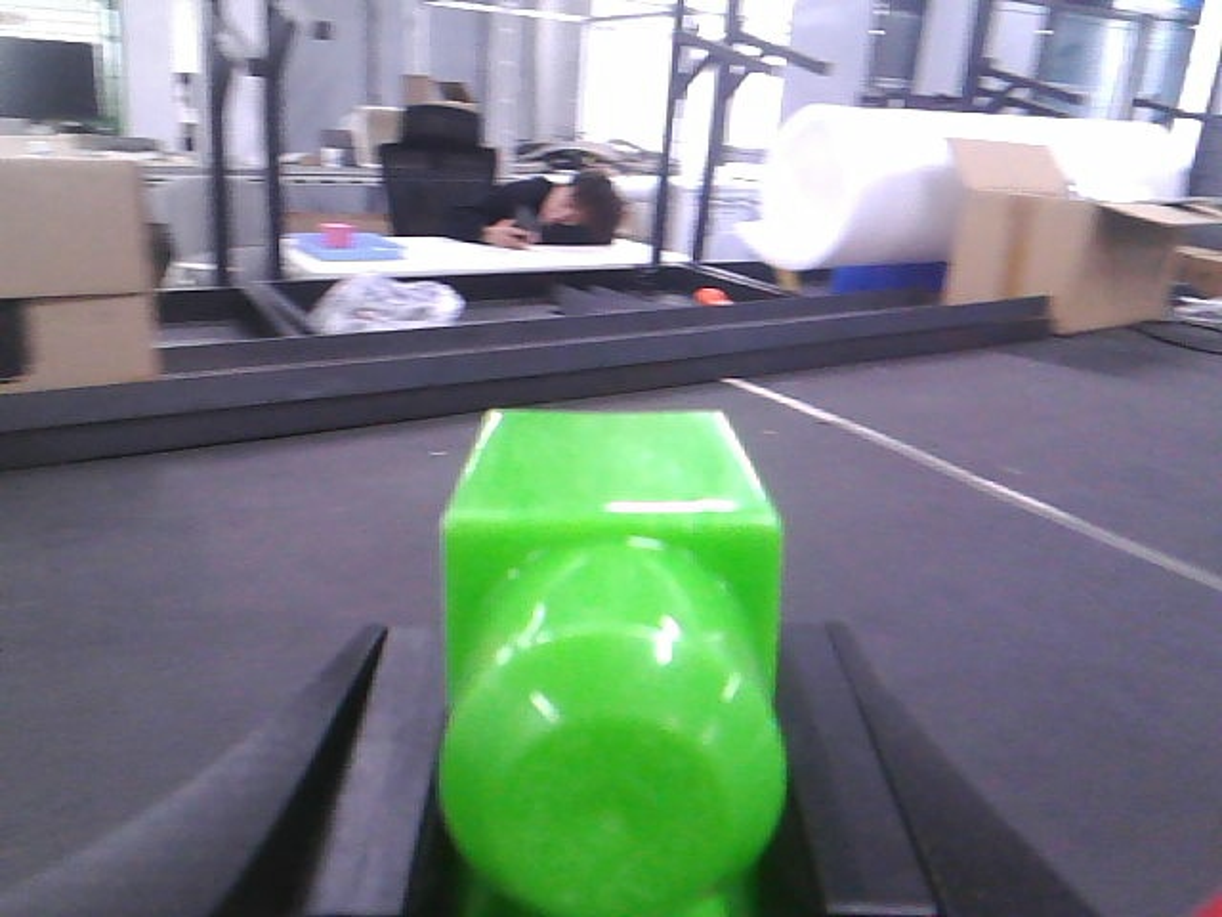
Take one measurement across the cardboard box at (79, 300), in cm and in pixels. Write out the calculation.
Real size: about 23.1 cm
Edge pixels: (79, 159), (79, 384)
Size in the image = 384 - 159 = 225 px
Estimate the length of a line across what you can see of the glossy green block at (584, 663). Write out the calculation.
Real size: about 3.3 cm
Edge pixels: (447, 663), (774, 663)
Size in the image = 774 - 447 = 327 px
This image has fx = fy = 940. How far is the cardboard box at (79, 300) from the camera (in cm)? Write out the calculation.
Distance = focal length * real size / size in the image = 940 * 23.1 / 225 = 96.5 cm
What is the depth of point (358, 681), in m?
0.107
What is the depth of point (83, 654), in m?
0.658
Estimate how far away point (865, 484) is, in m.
1.021
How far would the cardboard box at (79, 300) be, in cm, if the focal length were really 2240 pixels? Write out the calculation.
Distance = focal length * real size / size in the image = 2240 * 23.1 / 225 = 230.0 cm
